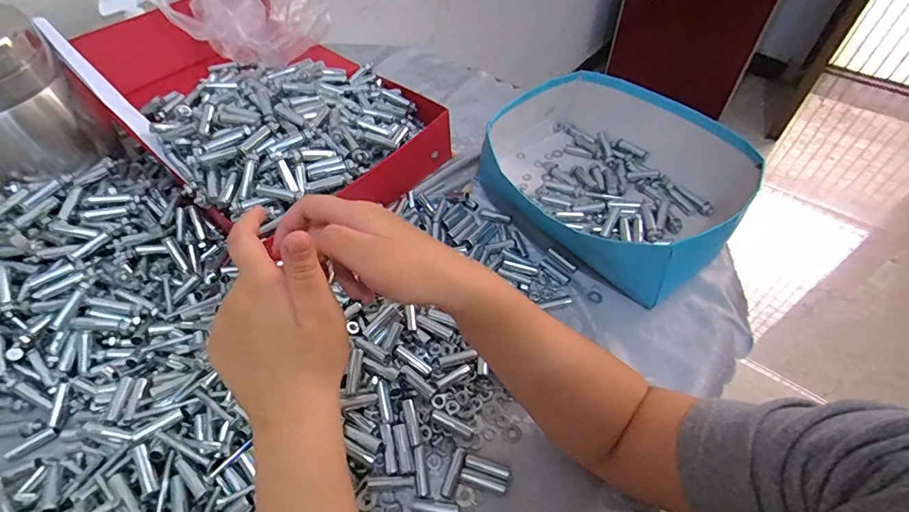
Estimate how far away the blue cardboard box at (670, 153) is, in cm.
55.0
